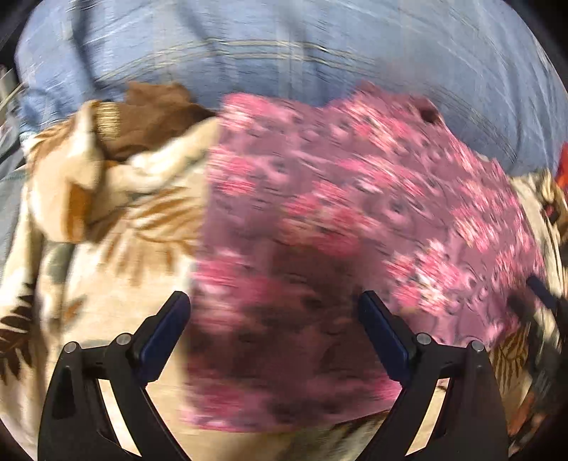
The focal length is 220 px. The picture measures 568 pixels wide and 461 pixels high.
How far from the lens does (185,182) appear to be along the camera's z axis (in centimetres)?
21.5

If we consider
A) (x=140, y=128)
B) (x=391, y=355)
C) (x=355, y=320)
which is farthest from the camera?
(x=140, y=128)

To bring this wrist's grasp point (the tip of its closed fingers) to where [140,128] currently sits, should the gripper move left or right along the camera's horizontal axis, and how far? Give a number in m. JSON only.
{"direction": "left", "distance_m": 0.188}

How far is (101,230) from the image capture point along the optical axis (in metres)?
0.196

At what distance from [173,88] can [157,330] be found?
1.028ft

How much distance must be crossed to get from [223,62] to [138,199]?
0.695ft

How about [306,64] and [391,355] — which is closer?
[391,355]

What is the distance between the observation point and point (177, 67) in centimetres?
21.1

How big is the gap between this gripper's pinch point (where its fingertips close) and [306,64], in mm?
289

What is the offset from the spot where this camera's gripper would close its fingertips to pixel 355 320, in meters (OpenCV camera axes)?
(0.041, 0.010, -0.026)

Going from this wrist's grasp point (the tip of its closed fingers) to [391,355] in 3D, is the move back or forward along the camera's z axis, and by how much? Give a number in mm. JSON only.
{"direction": "back", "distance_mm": 61}

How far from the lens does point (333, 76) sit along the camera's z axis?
24.2cm

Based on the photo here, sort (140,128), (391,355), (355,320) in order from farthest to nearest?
(140,128) → (355,320) → (391,355)

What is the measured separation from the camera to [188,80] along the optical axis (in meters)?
0.229

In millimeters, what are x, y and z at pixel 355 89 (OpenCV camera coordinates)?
(111, -214, 254)

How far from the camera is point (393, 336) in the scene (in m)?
0.072

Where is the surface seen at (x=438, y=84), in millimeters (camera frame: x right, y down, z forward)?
(263, -249, 222)

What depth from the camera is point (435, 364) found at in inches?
1.97

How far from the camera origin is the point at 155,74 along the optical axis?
210mm

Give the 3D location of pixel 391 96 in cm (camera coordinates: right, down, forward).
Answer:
(17.3, -21.5, 25.5)

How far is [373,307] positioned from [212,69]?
0.322 m

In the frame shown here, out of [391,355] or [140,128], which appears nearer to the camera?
[391,355]

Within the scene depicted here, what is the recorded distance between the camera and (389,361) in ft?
0.231

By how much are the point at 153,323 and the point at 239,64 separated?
306 mm

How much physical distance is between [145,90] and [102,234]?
0.214 m

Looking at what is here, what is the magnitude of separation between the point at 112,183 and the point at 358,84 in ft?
1.166
